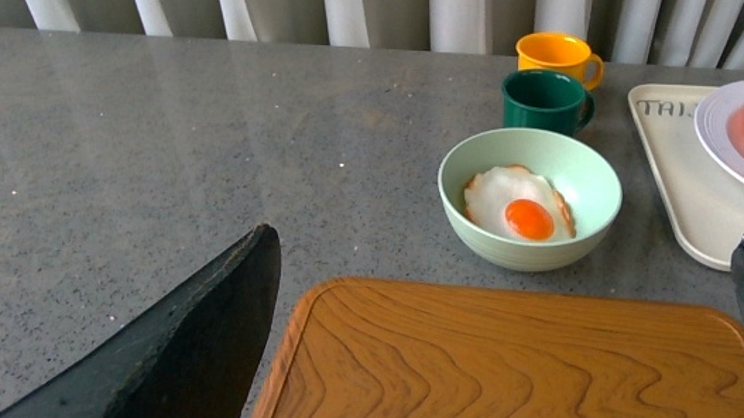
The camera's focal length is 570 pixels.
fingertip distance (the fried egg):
0.336 m
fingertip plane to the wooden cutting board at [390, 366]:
0.138 m
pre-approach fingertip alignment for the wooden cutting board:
0.044 m left, 0.217 m down
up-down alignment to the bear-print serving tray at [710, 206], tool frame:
0.225 m down
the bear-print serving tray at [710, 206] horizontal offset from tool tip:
0.210 m right
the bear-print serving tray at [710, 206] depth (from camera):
0.472 m
